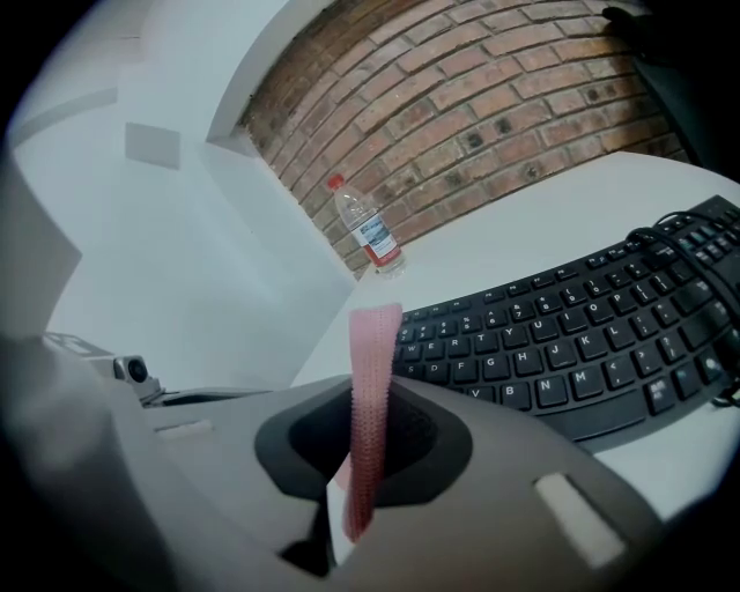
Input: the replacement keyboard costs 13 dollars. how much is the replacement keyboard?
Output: it costs 13 dollars.
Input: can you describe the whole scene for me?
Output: a white desk sits against a red brick wall, with a black keyboard on the right and a clear bottle with a red cap standing further back. a grey gripper fills the bottom of the view, with a pinkish textured strip sticking up in the middle. the left side is mostly plain white surfaces, and the corners are dark from the round lens.
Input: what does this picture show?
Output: it's a wide-angle view over a gripper of a white desk with a black keyboard and a clear plastic bottle, next to a brick wall.
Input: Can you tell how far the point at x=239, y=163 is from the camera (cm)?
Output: Around 41.1 cm.
